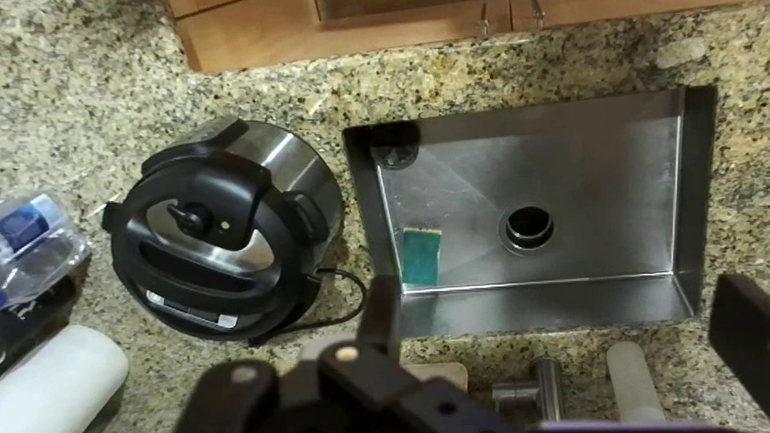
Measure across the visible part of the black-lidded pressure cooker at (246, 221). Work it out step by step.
Real size ≈ 28.3 cm
Edge pixels: (135, 301), (325, 165)
Size in the image = √((325 − 135)² + (301 − 165)²) = 234 px
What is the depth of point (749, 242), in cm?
87.4
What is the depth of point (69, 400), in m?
0.931
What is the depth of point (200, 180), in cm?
61.3
